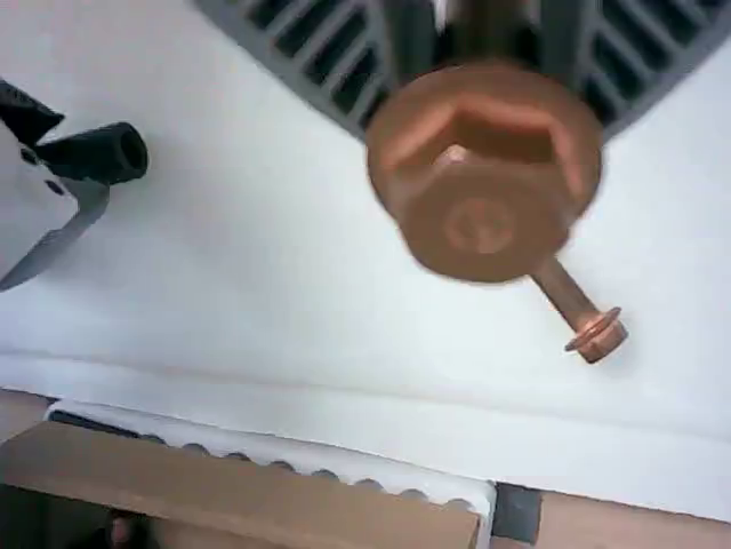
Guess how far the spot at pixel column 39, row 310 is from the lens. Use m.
0.289 m from the camera.
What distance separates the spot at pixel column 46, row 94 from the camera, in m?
It's about 0.301 m away.
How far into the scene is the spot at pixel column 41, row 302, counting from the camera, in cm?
Approximately 29.0 cm.
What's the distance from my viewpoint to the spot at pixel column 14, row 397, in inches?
11.3 in or so.
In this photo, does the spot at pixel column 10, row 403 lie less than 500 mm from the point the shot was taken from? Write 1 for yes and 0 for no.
1
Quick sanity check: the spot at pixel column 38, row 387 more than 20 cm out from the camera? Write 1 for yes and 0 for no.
1
